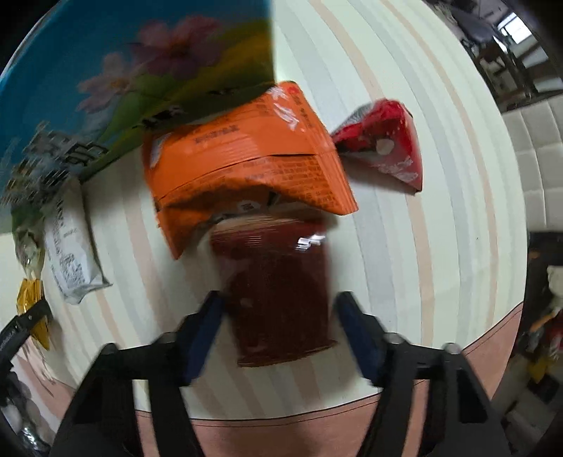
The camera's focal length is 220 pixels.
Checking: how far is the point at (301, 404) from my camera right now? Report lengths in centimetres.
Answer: 10.8cm
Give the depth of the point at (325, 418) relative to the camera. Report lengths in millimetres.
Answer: 108mm
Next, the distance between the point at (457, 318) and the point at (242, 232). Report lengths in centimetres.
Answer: 15.1cm
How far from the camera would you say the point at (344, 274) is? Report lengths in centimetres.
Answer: 10.3cm
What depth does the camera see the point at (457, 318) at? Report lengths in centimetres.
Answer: 10.4cm
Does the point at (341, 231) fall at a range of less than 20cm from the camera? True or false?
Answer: true
